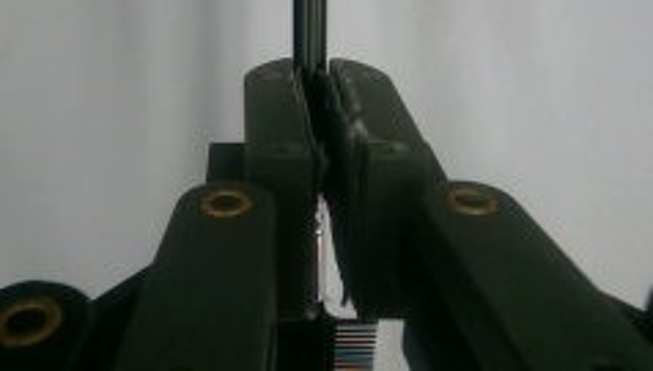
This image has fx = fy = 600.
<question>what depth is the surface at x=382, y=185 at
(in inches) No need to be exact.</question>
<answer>About 3 in.</answer>
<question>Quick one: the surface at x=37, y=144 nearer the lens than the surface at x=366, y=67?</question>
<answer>Nope.</answer>
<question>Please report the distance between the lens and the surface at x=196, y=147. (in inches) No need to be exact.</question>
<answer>About 6 in.</answer>
